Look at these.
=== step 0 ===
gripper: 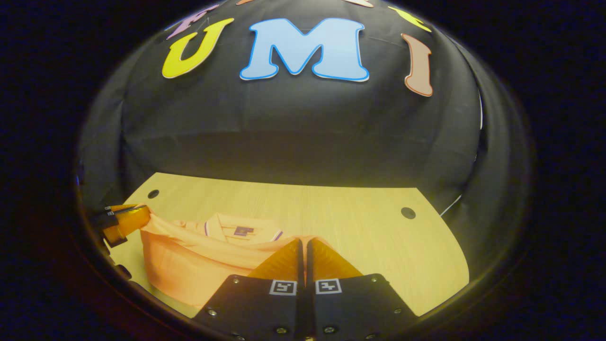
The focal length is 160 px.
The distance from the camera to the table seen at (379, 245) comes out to twenty-seven centimetres.
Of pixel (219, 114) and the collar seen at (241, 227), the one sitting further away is pixel (219, 114).
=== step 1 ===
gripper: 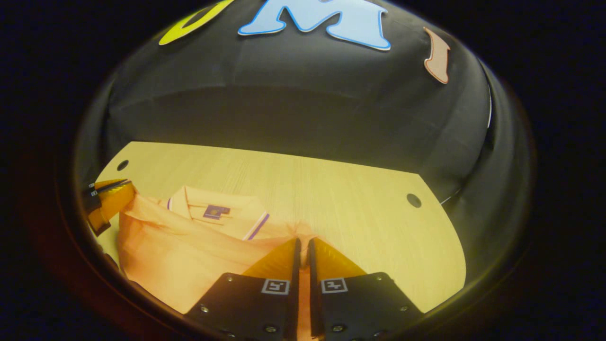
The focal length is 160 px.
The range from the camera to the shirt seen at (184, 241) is fourteen centimetres.
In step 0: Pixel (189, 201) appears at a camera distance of thirty-two centimetres.
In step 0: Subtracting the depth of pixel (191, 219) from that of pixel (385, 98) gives six centimetres.
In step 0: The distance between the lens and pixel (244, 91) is thirty-two centimetres.
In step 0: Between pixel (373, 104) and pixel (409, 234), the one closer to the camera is pixel (409, 234).
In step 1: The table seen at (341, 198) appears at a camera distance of twenty-nine centimetres.
